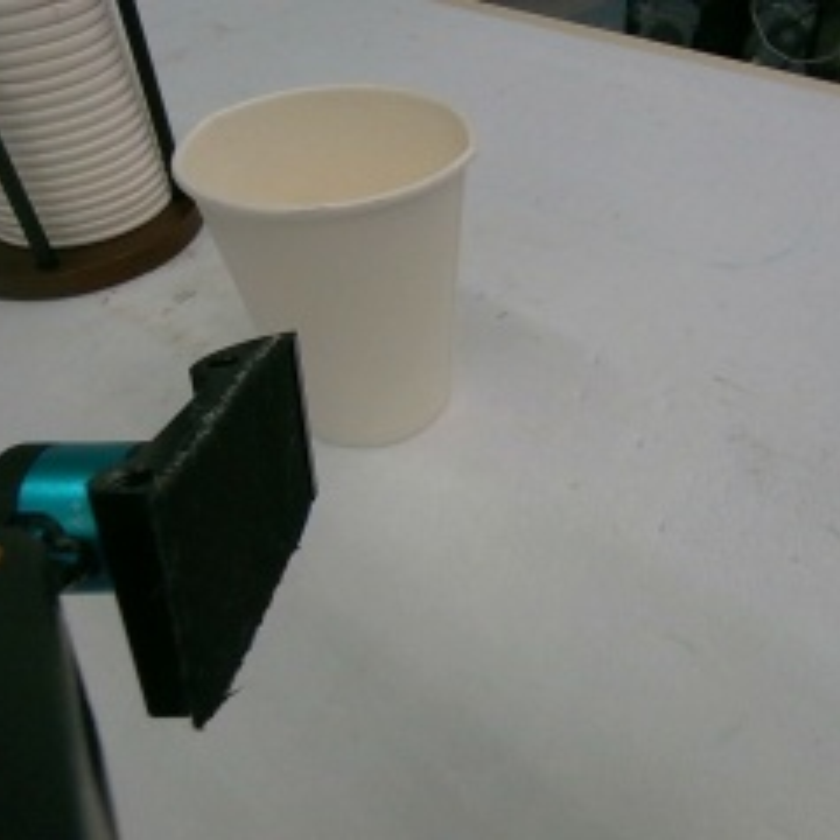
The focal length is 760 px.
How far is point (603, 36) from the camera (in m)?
0.509
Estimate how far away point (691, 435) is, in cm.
24.7
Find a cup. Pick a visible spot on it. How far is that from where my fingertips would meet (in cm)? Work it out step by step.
Where the fingertips would meet: at (580, 463), depth ≈ 11.2 cm
Cup: at (316, 169), depth ≈ 22.9 cm
Ahead = object depth - fingertip depth = 22.9 - 11.2 = 11.7 cm
Right of the fingertips ≈ -7.0 cm
Down from the fingertips ≈ -8.2 cm
Straight-line distance = √(ahead² + right² + down²) = √(11.7² + (-7.0)² + (-8.2)²) = 15.9 cm
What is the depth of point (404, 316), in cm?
20.8
